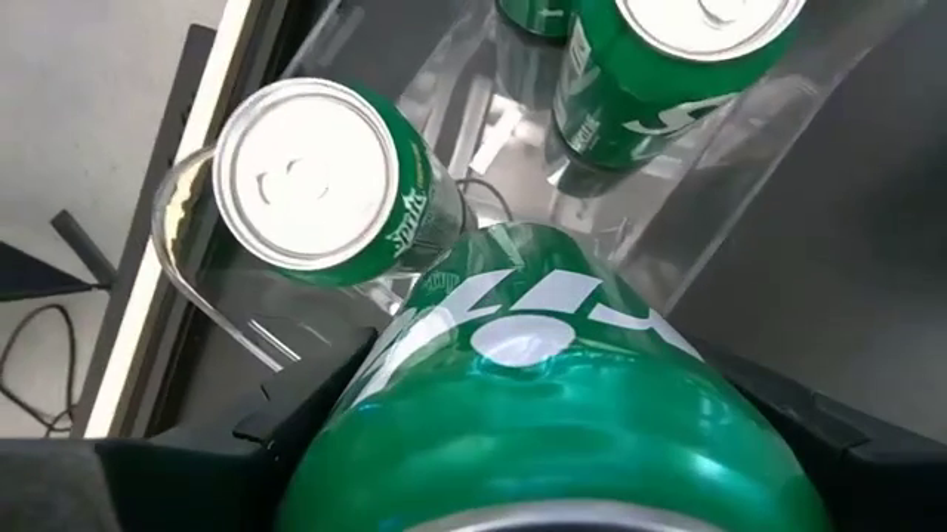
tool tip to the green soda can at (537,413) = 5.7cm
